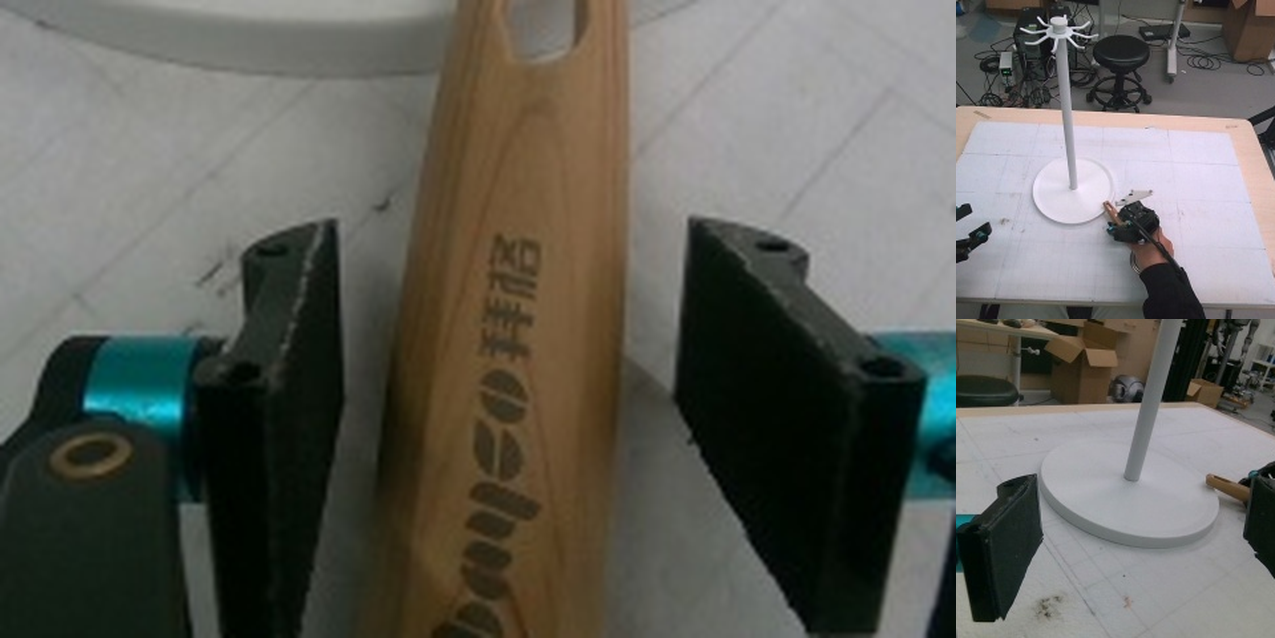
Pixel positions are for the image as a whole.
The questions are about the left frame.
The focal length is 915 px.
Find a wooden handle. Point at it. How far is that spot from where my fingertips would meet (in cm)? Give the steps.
Where the fingertips would meet: pixel (490, 312), depth ≈ 11.2 cm
Wooden handle: pixel (518, 320), depth ≈ 8.8 cm
Ahead = object depth − fingertip depth = 8.8 − 11.2 = -2.4 cm
Right of the fingertips ≈ 0.1 cm
Down from the fingertips ≈ -0.1 cm
Total distance = √(ahead² + right² + down²) = √((-2.4)² + 0.1² + (-0.1)²) = 2.4 cm
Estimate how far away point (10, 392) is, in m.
0.11
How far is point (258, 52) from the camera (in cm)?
12.2
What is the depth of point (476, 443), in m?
0.08
